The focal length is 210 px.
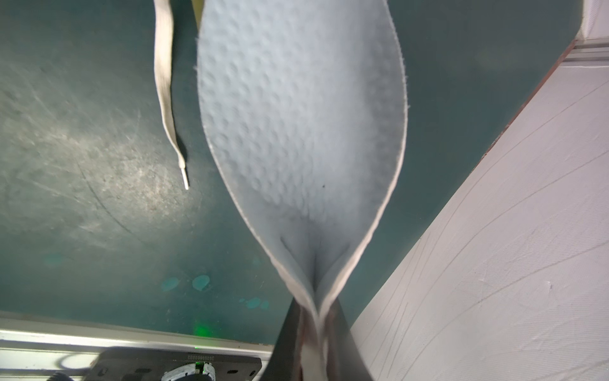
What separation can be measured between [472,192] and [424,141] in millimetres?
220

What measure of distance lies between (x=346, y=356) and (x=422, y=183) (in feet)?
1.152

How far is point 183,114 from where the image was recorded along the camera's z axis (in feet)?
0.576

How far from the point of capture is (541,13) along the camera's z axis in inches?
12.78

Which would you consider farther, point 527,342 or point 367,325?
point 367,325

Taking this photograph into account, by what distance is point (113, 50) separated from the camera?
0.145 metres

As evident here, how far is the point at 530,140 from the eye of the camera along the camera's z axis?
42.2cm

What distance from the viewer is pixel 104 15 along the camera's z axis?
0.450ft

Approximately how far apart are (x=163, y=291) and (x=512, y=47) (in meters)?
0.568

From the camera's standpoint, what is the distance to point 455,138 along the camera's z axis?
1.162 feet

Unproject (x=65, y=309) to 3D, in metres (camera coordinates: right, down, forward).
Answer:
(-0.217, 0.102, 0.191)

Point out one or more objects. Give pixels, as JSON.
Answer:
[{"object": "light blue dimpled insole", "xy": [303, 115]}]

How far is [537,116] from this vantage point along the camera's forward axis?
0.430 m

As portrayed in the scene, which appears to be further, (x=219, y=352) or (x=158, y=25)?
(x=219, y=352)

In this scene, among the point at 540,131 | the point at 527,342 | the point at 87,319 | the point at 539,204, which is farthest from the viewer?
the point at 540,131

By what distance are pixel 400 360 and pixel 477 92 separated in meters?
0.439

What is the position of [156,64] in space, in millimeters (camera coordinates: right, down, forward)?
(-110, -84, 156)

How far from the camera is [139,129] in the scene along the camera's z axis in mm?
167
